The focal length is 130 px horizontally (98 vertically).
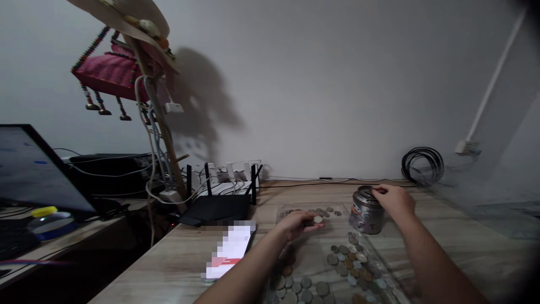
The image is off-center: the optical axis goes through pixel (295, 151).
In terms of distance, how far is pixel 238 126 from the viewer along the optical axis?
27.61 inches

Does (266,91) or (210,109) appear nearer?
(210,109)

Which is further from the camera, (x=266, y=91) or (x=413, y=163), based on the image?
(x=266, y=91)

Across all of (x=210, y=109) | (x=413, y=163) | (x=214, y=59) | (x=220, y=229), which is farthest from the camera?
(x=214, y=59)

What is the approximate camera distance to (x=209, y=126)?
0.666 m

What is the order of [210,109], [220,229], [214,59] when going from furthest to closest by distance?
[214,59] → [210,109] → [220,229]

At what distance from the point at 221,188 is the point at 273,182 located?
0.257 meters

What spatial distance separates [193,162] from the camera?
74.2 centimetres

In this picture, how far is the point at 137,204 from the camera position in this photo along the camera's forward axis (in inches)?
22.65

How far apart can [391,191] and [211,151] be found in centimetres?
80.7

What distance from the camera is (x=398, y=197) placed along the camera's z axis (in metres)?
0.322

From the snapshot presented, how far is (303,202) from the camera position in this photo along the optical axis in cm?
55.6

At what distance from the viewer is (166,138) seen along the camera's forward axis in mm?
539

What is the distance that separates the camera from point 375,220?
388mm

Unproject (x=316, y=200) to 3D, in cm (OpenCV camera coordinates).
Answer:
(8.8, 27.8, 56.7)

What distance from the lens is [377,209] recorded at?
374 millimetres

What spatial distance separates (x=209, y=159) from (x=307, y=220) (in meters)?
0.654

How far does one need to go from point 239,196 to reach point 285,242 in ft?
1.122

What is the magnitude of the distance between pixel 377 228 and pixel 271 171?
0.569 m

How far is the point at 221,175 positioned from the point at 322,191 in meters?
0.506

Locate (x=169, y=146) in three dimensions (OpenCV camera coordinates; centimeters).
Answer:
(-52.1, -2.5, 54.8)

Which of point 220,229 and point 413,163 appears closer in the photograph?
point 220,229

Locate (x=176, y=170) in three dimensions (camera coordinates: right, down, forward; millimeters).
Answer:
(-534, 114, 597)
